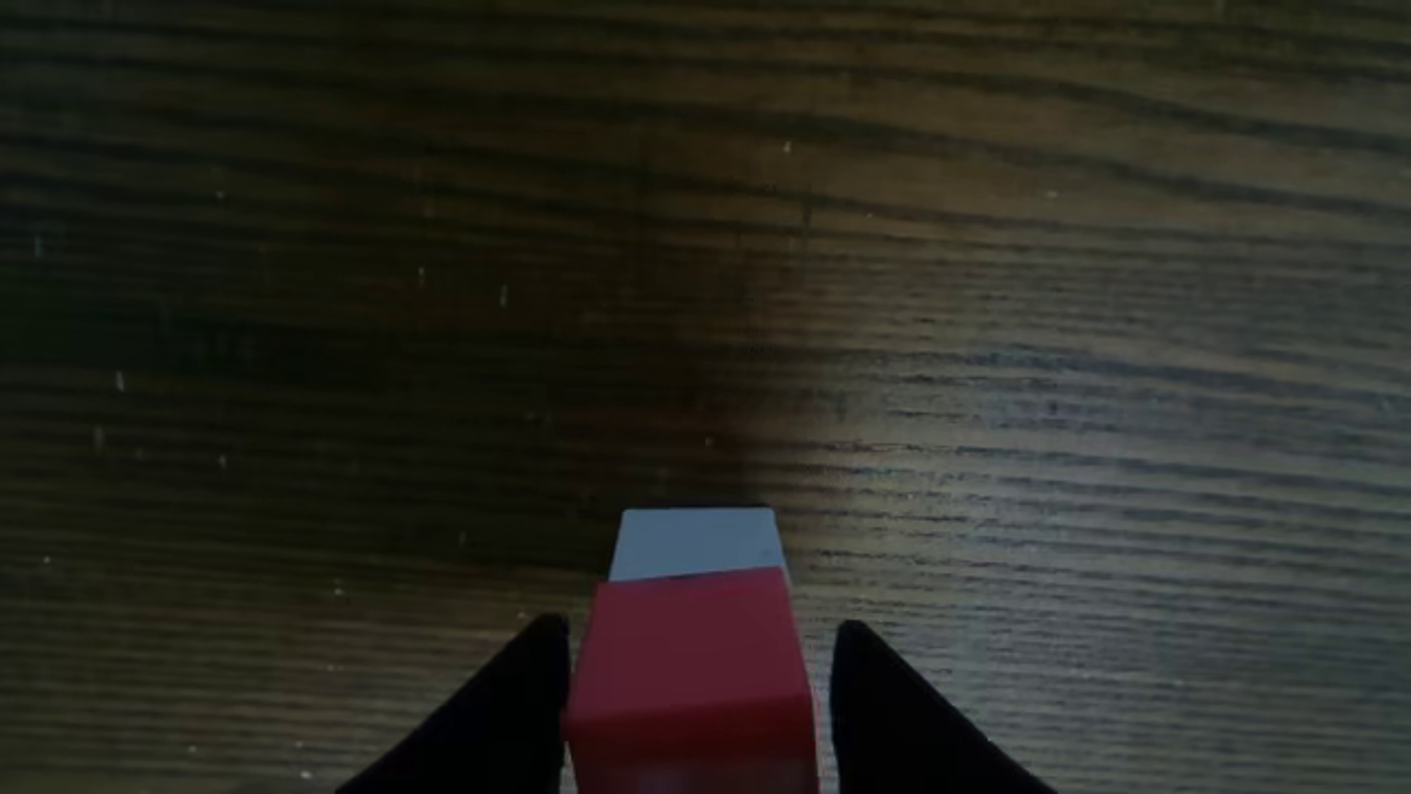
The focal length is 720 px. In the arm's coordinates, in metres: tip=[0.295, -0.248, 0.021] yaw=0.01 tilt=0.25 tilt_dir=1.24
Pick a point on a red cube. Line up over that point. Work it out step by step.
Red cube: at (688, 720)
Going straight down, the gripper lands at: (691, 663)
Offset right in the image ≈ -0.001 m
Offset up in the image ≈ 0.008 m, ignoring height (the point only appears below the landing spot because of the viewpoint)
Image right, in the arm's axes = (cos(yaw), sin(yaw)) = (cos(0.01), sin(0.01)) = (1.000, 0.010)
Image up, in the arm's axes = (-sin(yaw), cos(yaw)) = (-0.010, 1.000)
Move = offset right * image right + offset up * image up = -0.001 * (1.000, 0.010) + 0.008 * (-0.010, 1.000) = (-0.001, 0.008) m
New position = tip + move = (0.295, -0.248) + (-0.001, 0.008) = (0.294, -0.240) m
Length of the move = sqrt((-0.001)^2 + 0.008^2) = 0.008 m
Lined up already (within 0.02 m)? 0.008 < 0.02, so yes
